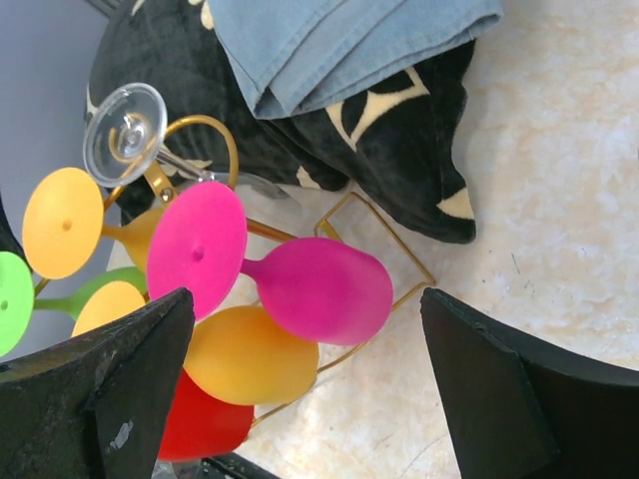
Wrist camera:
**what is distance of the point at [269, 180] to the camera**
roughly 0.590 meters

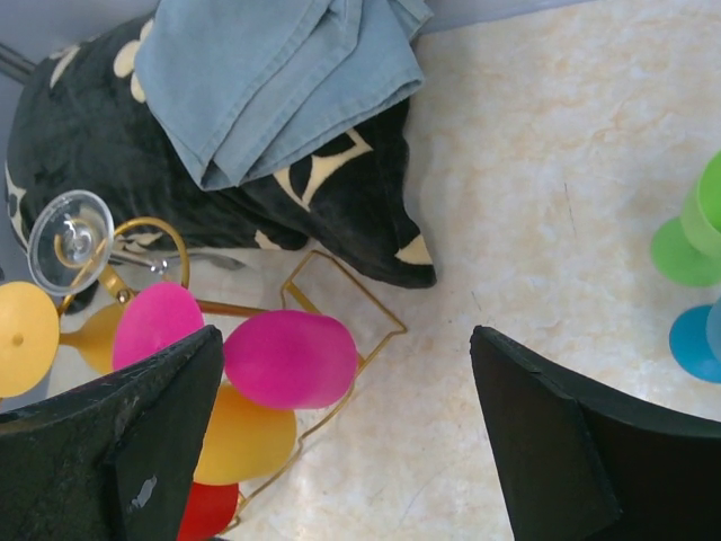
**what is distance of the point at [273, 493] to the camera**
roughly 0.569 meters

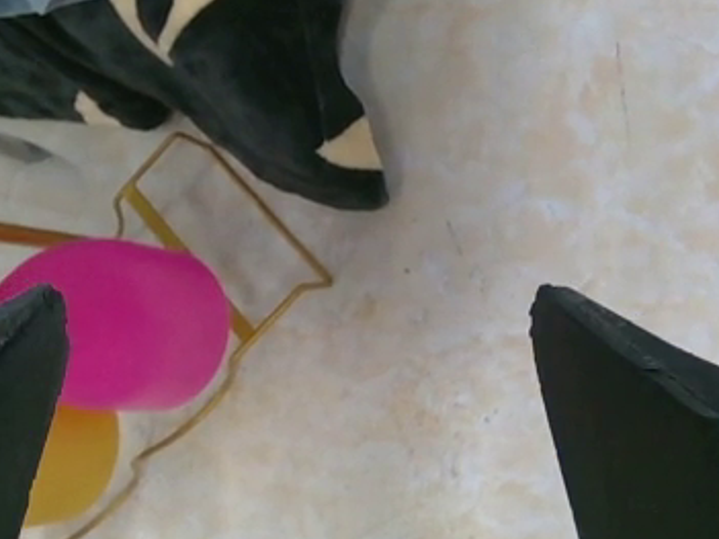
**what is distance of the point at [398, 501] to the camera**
roughly 0.542 meters

